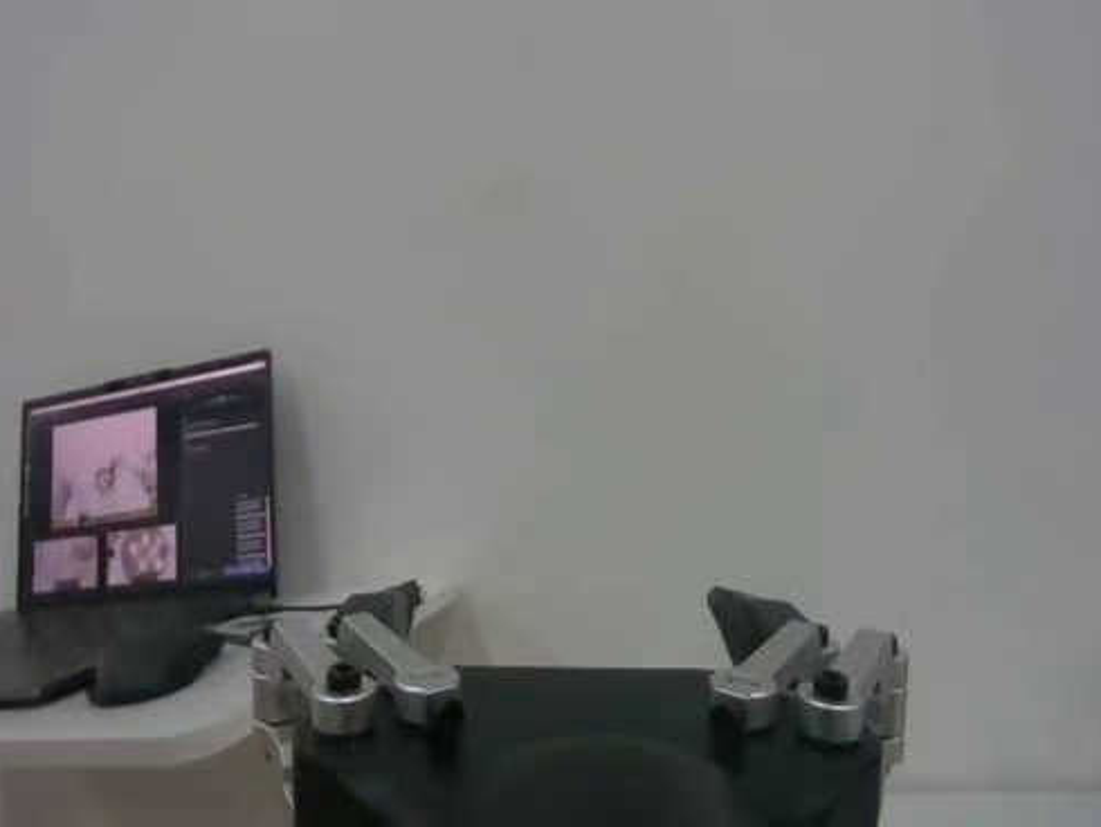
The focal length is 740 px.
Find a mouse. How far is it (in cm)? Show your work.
Position in the image: (153, 661)
Edge pixels: (95, 675), (219, 651)
Apparent span = sqrt((219 - 95)^2 + (675 - 651)^2) = 126 px
Physical span: about 8.1 cm
Distance = focal length * physical span / apparent span = 740 * 8.1 / 126 = 47.6 cm
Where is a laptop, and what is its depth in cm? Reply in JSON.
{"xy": [147, 448], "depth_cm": 77.4}
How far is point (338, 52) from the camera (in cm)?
76.4
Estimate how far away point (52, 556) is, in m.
0.793
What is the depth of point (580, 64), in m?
0.689
